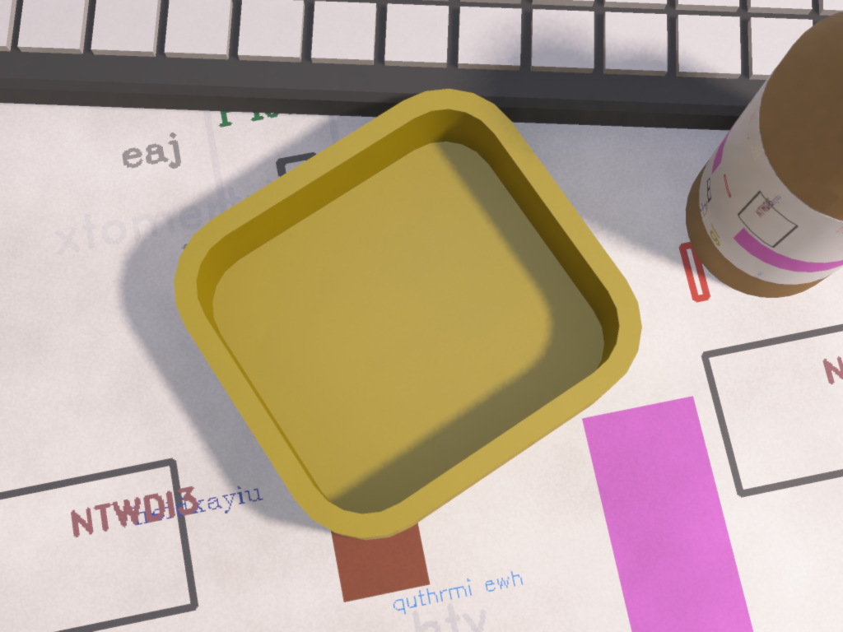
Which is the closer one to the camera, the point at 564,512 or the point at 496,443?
the point at 496,443

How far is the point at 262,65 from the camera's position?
29.0cm

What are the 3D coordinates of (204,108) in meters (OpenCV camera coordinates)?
(-0.058, -0.056, 0.298)

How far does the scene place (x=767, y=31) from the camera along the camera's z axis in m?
0.29

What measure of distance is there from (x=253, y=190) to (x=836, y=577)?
0.587ft

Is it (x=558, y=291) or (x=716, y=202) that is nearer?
(x=716, y=202)

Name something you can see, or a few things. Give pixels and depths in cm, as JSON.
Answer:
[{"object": "tray", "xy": [407, 312], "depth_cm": 28.7}]

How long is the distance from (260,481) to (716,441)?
116 mm

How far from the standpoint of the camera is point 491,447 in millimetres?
258

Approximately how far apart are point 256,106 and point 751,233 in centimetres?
13.1

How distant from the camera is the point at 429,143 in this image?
29.7 cm

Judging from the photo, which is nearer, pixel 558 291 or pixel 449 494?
pixel 449 494

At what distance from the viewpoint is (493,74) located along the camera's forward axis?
290 millimetres

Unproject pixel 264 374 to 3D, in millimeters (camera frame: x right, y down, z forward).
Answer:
(-40, 15, 283)

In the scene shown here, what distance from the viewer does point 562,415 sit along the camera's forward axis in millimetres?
259

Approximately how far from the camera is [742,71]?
0.29 metres

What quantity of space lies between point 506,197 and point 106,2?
116 millimetres

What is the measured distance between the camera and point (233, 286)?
288 millimetres
